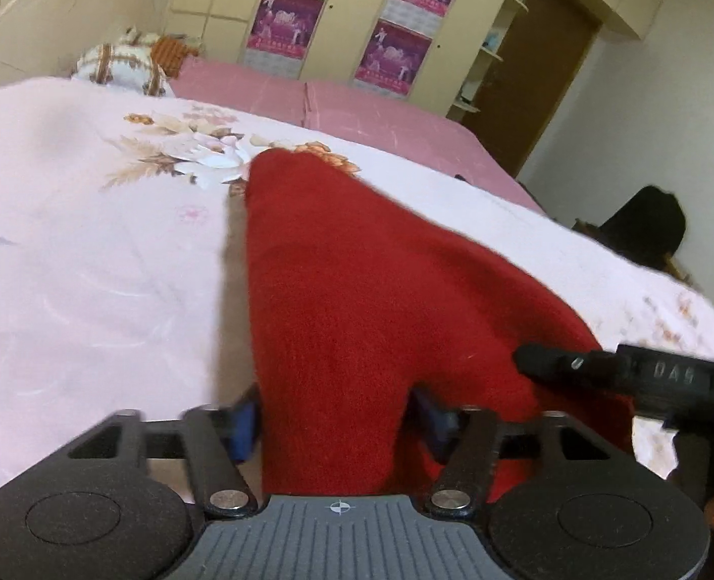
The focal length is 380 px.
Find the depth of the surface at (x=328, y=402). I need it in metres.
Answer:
0.123
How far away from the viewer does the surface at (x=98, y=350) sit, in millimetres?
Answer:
142
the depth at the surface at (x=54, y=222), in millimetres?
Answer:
179
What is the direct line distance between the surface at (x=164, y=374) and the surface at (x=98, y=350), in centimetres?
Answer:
3.6
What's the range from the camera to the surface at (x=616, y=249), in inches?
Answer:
81.9
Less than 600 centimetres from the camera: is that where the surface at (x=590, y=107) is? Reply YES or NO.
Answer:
YES.
